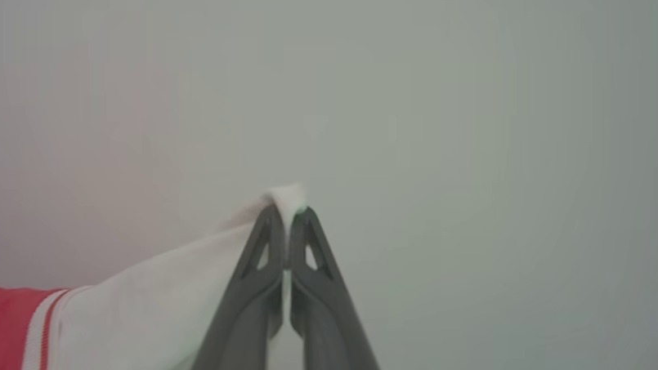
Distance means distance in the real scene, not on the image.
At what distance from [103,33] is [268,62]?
8.5 centimetres

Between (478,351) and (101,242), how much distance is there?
22.5 cm

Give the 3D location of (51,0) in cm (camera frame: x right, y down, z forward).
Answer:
(-13.8, -9.2, 17.7)

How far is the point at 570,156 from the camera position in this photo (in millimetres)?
207

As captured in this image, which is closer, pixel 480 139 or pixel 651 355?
pixel 480 139

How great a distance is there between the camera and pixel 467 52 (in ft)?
0.768

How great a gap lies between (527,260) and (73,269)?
0.260m

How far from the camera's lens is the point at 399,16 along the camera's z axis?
218 mm

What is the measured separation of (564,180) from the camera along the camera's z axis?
0.211 m

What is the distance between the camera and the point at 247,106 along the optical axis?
0.198 m

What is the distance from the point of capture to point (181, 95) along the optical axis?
19.6 cm

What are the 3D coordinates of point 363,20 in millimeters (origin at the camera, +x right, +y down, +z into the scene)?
(19, -90, 218)

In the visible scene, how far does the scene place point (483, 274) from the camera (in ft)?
0.753

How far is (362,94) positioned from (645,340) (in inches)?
8.27

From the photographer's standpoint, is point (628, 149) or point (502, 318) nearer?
point (628, 149)

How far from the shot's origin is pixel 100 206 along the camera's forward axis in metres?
0.216

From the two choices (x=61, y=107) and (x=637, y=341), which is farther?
(x=637, y=341)

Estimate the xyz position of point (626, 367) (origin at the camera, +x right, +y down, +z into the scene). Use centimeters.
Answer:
(16.8, 10.3, 25.1)

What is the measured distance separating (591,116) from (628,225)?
6.1 centimetres

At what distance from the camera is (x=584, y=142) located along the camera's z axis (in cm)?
20.5
